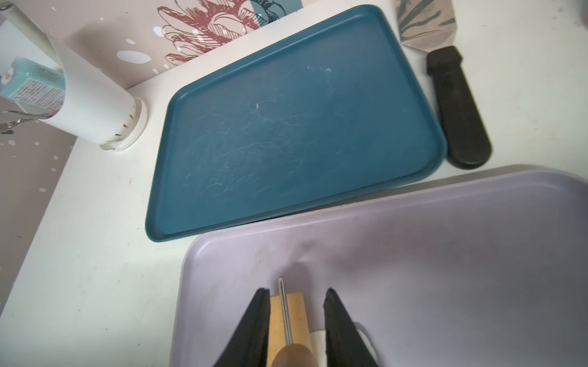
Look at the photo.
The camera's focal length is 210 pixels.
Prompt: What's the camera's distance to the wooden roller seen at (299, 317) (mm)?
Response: About 171 mm

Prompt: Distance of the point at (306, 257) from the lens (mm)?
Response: About 209 mm

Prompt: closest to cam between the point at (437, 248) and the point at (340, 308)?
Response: The point at (340, 308)

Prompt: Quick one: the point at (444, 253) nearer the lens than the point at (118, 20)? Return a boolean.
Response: True

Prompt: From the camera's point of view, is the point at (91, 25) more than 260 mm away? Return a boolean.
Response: True

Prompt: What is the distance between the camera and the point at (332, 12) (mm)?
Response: About 340 mm

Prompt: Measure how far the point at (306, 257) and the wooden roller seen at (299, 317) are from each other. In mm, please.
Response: About 52 mm

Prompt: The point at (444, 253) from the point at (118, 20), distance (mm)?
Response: About 602 mm

